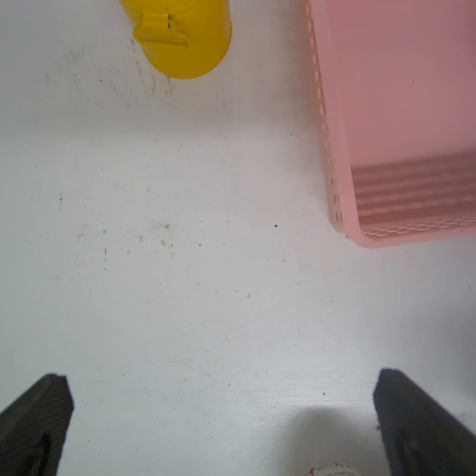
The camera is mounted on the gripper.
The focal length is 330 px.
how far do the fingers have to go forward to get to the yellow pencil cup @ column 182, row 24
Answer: 20.2 centimetres
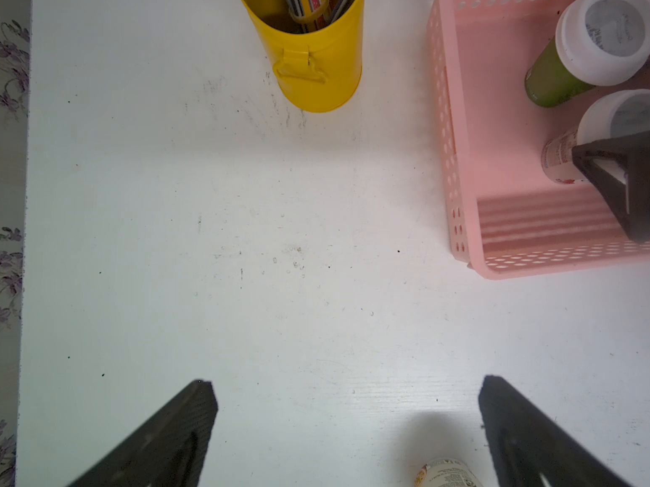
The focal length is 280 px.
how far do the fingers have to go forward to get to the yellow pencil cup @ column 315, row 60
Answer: 17.7 centimetres
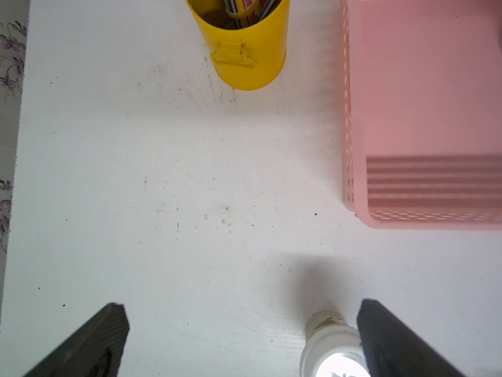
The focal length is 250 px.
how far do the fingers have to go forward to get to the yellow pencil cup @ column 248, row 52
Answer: 17.6 centimetres
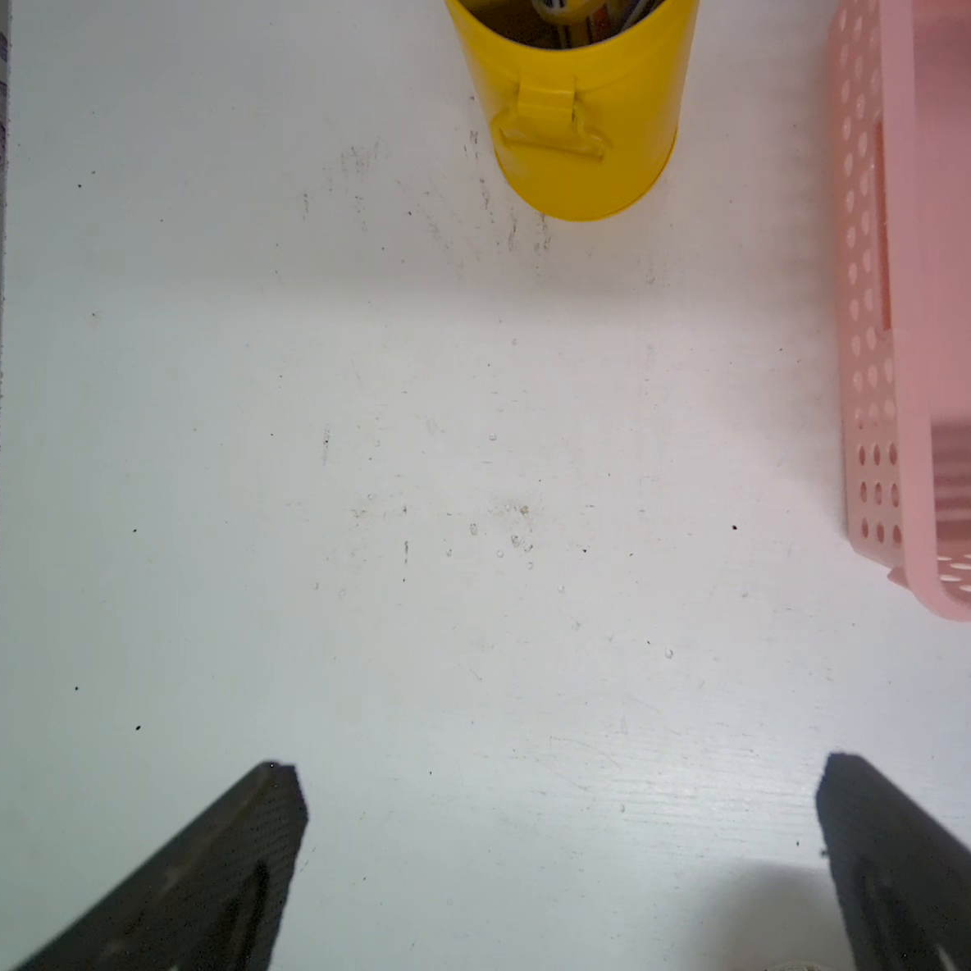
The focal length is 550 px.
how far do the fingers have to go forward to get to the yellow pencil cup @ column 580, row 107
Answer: 14.8 centimetres
